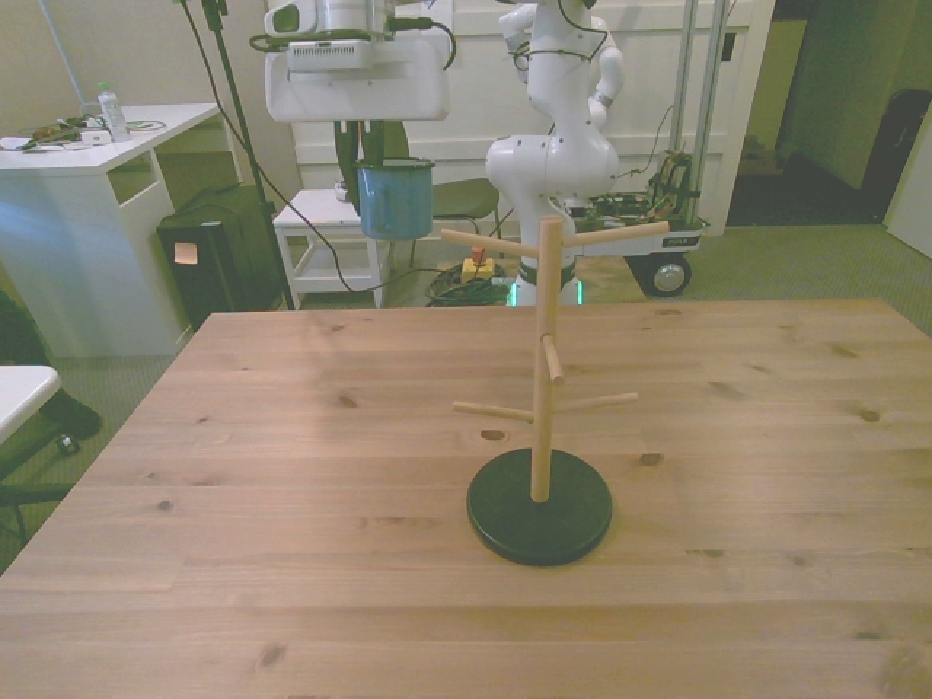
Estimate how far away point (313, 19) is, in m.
0.553
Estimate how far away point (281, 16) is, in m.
0.567
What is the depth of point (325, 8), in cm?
54.4
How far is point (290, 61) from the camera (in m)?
0.597
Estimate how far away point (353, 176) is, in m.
0.624
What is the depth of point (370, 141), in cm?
60.7
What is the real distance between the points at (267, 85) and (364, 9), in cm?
13.7
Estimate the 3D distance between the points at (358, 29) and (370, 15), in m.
0.018
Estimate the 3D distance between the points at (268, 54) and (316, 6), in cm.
7.9
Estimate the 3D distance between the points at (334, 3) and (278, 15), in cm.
6.8
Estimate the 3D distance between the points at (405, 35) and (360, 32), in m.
0.046
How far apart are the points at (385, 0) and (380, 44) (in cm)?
4.0
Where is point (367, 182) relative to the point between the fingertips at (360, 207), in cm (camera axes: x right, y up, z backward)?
1.1, 2.3, 1.7
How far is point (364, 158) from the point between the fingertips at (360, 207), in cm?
5.6
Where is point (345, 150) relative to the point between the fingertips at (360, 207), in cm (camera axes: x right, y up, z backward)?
-1.1, 5.5, 2.8
